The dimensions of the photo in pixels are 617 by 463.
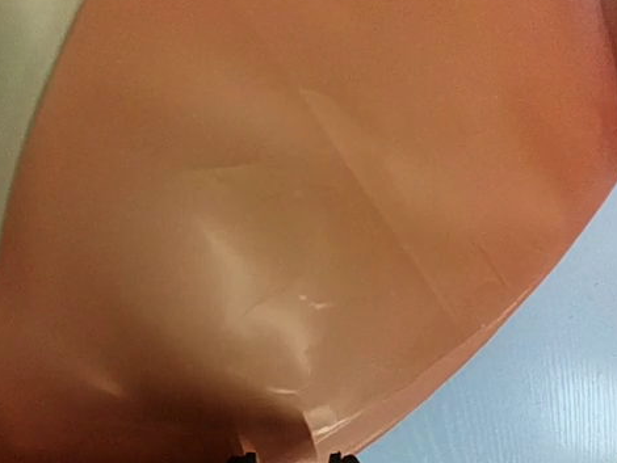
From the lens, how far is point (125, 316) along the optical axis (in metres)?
0.084

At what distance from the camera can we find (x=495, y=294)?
0.137m

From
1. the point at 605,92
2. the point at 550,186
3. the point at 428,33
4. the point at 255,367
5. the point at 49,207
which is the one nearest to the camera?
the point at 49,207

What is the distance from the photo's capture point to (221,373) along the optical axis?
0.094 m

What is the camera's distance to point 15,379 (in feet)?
0.240

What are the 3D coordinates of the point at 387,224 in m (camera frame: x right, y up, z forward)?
(0.021, 0.002, 0.115)

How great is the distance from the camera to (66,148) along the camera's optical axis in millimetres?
77

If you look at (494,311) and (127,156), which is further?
(494,311)

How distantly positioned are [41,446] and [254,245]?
0.066 m

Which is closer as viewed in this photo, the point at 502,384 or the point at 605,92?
the point at 502,384

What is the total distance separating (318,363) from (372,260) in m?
0.029

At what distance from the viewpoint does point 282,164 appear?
10.0cm

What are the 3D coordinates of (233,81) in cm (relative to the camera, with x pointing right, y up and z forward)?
(-1.6, 3.3, 9.4)

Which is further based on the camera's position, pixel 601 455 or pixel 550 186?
pixel 601 455

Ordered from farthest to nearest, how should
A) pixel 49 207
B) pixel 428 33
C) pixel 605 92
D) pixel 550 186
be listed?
pixel 605 92, pixel 550 186, pixel 428 33, pixel 49 207

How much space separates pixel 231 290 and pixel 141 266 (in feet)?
0.067

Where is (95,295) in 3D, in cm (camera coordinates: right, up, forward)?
(-4.2, -1.3, 8.1)

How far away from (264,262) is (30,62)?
66mm

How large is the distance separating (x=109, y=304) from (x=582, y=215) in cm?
18.0

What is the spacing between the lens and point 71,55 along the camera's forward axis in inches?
3.02

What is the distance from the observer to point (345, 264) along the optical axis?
0.108 metres

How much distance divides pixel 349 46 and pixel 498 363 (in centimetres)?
11.2

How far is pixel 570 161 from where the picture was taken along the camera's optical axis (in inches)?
6.42
